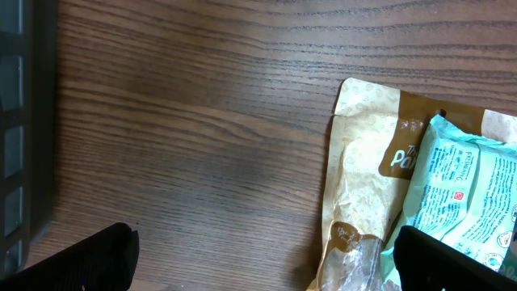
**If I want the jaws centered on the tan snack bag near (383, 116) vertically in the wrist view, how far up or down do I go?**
up 0.3 inches

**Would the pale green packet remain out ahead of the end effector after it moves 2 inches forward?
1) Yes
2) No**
1

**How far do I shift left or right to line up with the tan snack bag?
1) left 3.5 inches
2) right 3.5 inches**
2

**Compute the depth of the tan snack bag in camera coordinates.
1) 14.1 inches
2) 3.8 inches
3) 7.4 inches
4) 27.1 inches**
3

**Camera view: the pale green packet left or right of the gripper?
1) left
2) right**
2

